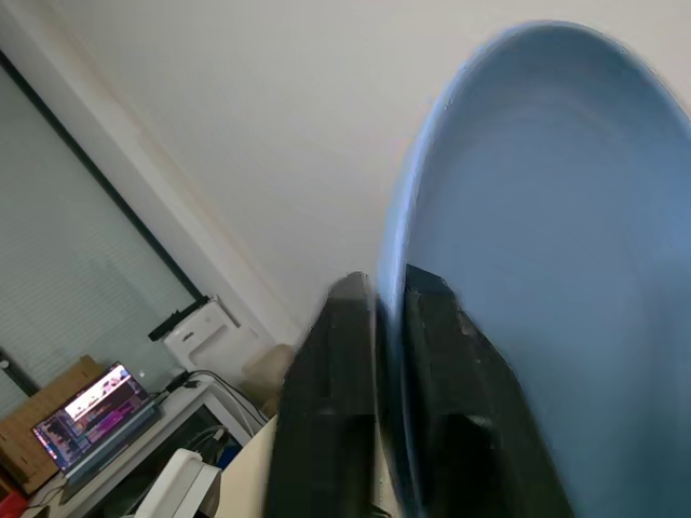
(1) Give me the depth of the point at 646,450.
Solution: 15.5 centimetres
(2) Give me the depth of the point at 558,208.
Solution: 15.3 centimetres
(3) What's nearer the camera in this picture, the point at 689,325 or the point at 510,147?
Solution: the point at 510,147
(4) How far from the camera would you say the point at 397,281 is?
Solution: 8.1 centimetres
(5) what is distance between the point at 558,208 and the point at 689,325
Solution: 7.7 centimetres
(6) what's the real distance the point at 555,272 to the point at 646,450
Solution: 7.6 centimetres
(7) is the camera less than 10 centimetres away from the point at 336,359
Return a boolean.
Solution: true
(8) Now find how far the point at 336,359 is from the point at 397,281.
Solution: 2.1 centimetres
